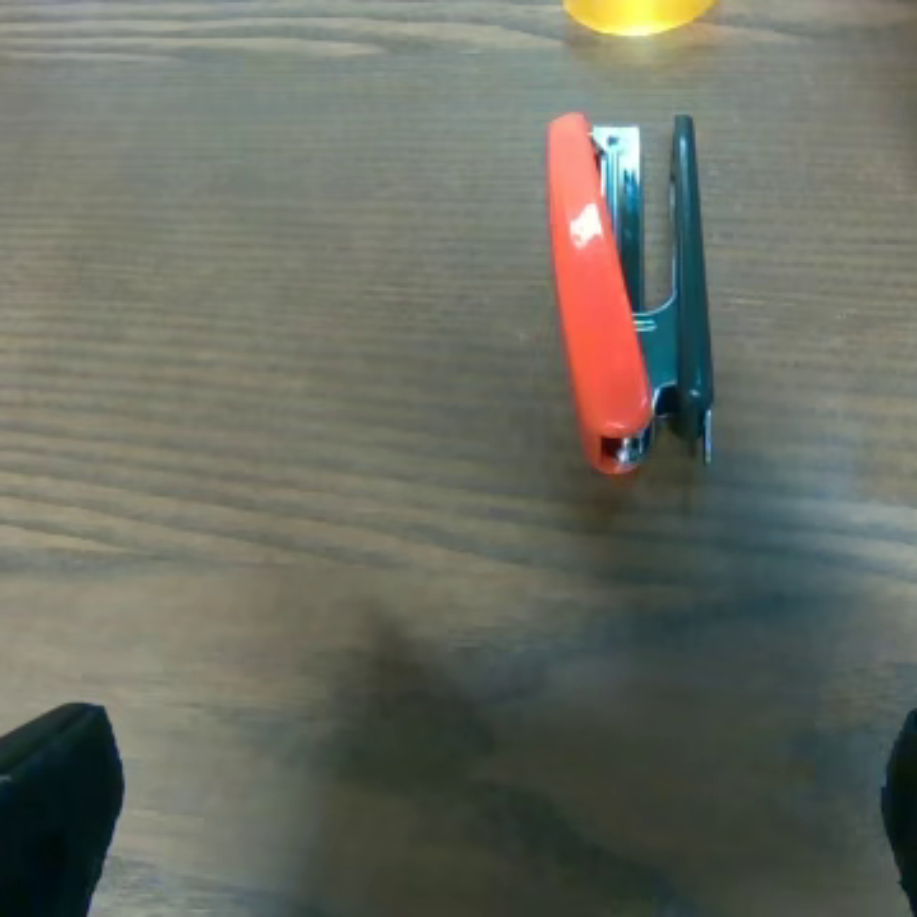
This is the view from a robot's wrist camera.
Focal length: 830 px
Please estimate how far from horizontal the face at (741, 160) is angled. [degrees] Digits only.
0
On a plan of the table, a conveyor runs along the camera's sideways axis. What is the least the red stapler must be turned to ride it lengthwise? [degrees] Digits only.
88
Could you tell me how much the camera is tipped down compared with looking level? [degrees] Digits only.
61
